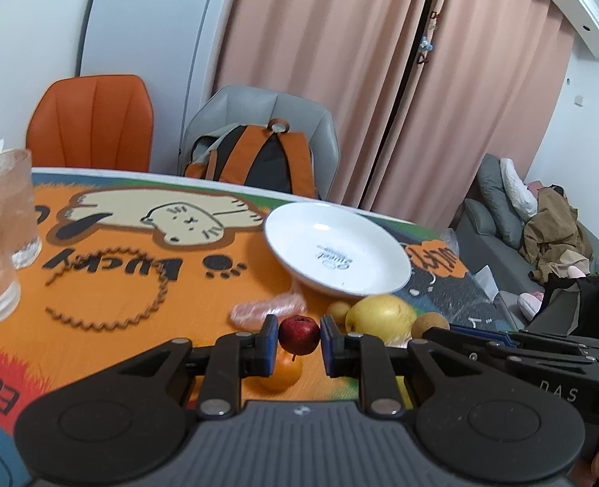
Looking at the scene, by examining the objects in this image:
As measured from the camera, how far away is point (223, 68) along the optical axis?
1248 millimetres

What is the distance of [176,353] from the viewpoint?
0.277ft

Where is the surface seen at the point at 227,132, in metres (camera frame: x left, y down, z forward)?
(0.208, -0.321, 0.783)

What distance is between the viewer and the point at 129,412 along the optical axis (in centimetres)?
5.0

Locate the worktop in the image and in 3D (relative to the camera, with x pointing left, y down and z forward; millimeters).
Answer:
(119, 289), at (190, 47, 262)

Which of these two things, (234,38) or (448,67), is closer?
(234,38)

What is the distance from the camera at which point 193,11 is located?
2.396 ft

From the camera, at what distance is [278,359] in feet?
0.71

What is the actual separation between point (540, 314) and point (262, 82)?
163.7cm

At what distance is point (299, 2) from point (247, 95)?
2.662ft

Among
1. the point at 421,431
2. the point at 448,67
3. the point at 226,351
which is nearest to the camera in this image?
the point at 421,431

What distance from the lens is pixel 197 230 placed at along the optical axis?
1.264ft

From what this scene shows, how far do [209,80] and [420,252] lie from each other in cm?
118.1

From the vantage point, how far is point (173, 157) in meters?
1.02

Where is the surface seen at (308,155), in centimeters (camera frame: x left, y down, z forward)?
(-2.4, -24.6, 78.6)

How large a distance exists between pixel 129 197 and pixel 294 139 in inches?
20.16

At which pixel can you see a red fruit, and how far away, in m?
(299, 335), 0.131 m

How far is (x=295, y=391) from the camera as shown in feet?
0.75

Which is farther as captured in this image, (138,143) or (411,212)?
(411,212)
